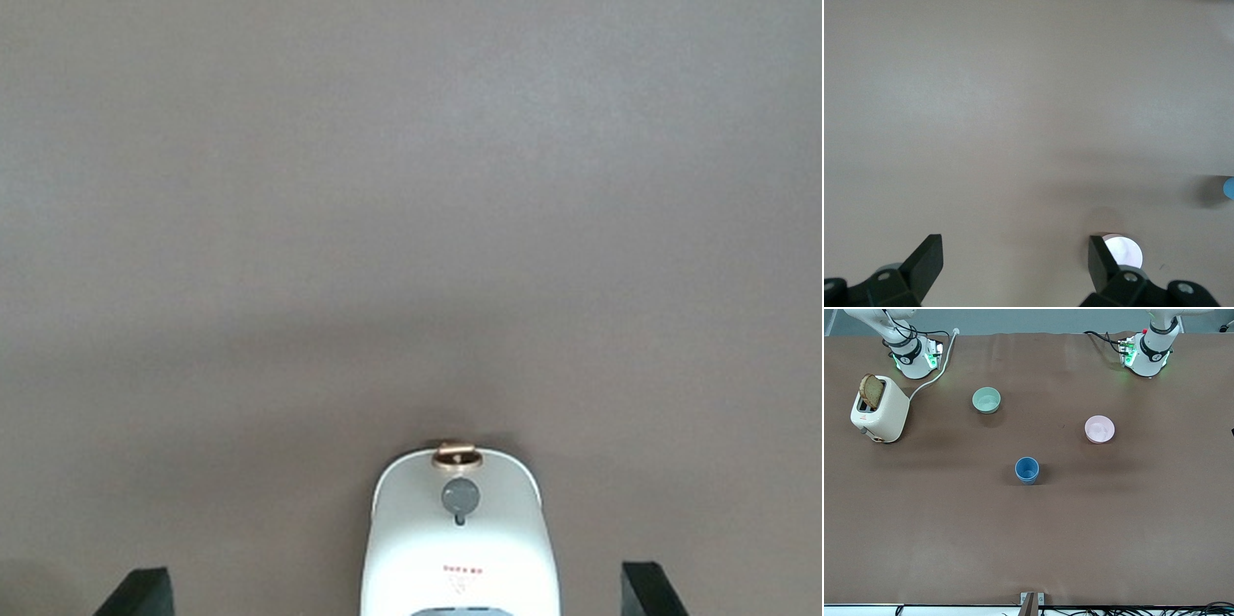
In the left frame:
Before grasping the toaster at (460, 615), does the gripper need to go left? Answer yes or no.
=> no
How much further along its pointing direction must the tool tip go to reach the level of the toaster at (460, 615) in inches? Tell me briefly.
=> 12.0 inches more.
